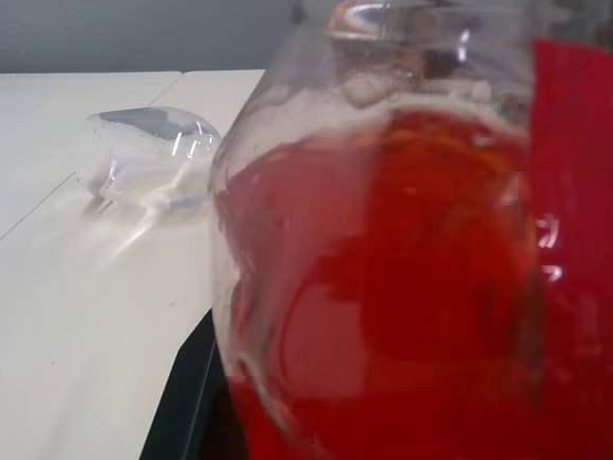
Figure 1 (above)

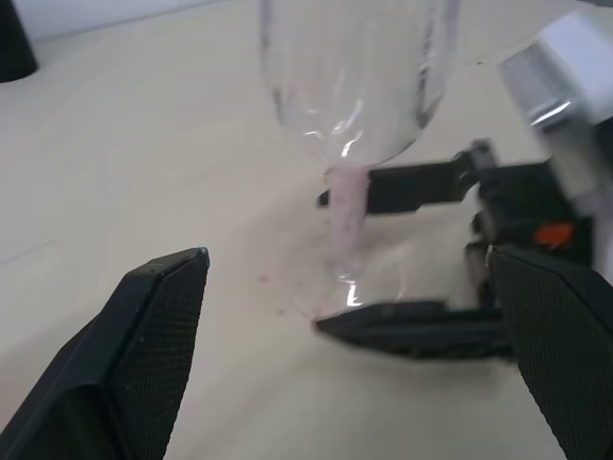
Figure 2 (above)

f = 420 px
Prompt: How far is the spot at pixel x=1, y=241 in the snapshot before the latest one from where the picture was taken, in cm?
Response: Somewhere near 27.8 cm.

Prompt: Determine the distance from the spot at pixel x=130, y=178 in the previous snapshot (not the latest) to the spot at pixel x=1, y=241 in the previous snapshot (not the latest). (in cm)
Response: About 9.3 cm apart.

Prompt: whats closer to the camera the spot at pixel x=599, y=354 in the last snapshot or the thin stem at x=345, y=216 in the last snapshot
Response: Looks like the spot at pixel x=599, y=354 in the last snapshot.

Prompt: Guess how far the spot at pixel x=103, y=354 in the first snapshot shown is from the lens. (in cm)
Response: The spot at pixel x=103, y=354 in the first snapshot shown sits about 20.0 cm away.

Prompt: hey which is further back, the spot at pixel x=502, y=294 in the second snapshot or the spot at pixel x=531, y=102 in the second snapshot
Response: The spot at pixel x=531, y=102 in the second snapshot is the more distant one.

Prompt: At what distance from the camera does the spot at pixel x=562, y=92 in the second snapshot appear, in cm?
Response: Roughly 11.2 cm.

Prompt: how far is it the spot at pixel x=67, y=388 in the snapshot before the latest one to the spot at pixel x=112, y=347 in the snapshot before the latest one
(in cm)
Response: 2.5 cm or so.

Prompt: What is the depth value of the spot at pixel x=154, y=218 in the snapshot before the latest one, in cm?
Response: Somewhere near 28.7 cm.

